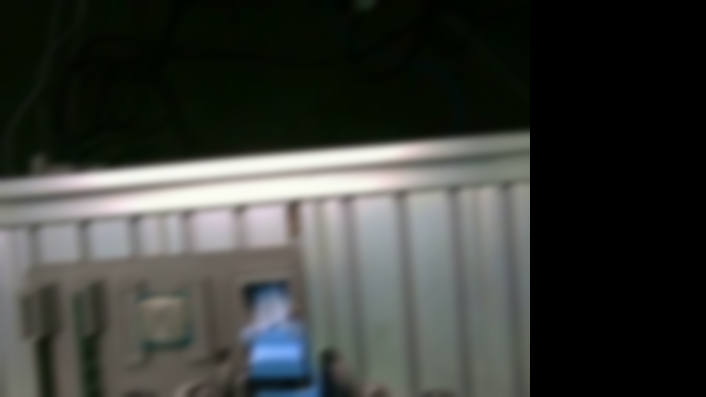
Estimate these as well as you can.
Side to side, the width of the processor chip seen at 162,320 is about 0.036 m.
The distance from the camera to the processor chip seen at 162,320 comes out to 0.253 m.
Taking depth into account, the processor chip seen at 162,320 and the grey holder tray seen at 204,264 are 0.049 m apart.
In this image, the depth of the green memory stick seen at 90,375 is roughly 0.251 m.
